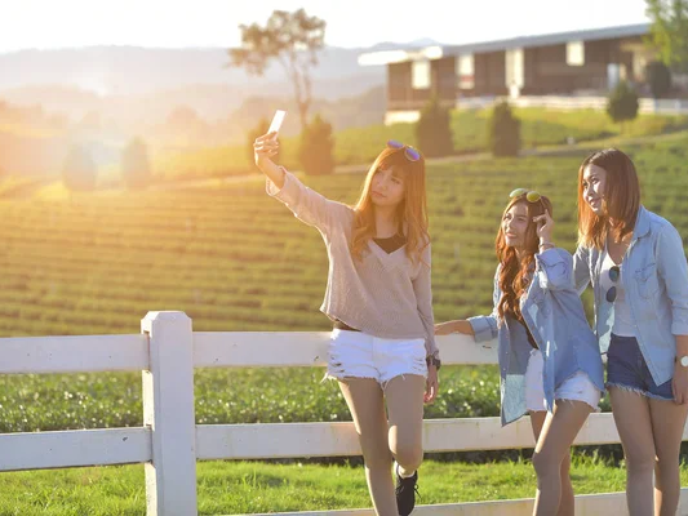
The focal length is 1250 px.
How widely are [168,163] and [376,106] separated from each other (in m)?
30.0

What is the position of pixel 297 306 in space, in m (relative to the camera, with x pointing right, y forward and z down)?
(-1.26, 33.92, 1.31)

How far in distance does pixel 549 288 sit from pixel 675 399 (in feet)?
2.09

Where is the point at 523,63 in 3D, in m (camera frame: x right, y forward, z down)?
(7.50, 52.09, -8.12)

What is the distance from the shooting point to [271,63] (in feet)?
201

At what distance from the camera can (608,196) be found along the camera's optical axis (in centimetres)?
482

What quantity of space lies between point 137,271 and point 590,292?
15.5 meters

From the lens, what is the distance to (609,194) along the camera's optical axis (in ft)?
15.8

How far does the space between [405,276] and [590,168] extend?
84 centimetres

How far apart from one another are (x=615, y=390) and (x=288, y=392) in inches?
227

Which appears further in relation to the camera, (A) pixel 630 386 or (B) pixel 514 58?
(B) pixel 514 58

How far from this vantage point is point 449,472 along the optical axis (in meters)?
8.24

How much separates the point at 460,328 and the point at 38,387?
21.0 feet

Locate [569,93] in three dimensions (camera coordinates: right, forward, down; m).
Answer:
(9.41, 51.94, -6.86)

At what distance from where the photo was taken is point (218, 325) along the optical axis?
3407 cm

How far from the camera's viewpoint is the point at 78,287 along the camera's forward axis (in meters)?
37.7

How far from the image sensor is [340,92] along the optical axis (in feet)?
234

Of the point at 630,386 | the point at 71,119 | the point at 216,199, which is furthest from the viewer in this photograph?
the point at 71,119

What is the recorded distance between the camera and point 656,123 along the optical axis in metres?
43.7

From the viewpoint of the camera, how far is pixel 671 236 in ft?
15.7

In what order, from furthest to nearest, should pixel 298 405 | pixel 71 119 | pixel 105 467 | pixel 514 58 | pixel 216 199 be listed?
pixel 71 119 > pixel 514 58 > pixel 216 199 > pixel 298 405 > pixel 105 467

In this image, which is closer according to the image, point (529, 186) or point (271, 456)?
point (271, 456)

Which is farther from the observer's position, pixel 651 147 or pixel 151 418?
pixel 651 147
